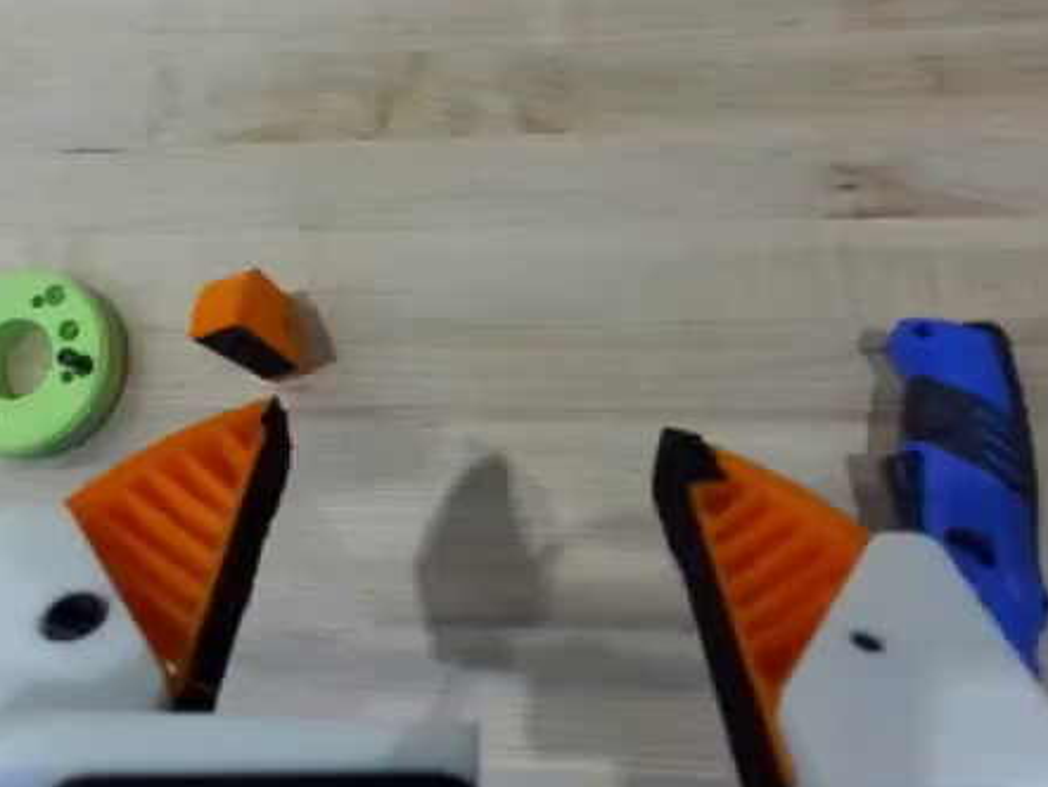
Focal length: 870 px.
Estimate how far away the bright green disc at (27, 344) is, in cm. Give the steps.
Actual size ≈ 8.6 cm
Edges: (27, 271), (27, 453)
Size in pixels = 453 − 271 = 182 px
Distance from the camera = focal length × actual size / size in pixels = 870 × 8.6 / 182 = 41.1 cm
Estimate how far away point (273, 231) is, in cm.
41.6
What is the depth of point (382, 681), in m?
0.373
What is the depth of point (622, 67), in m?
0.409
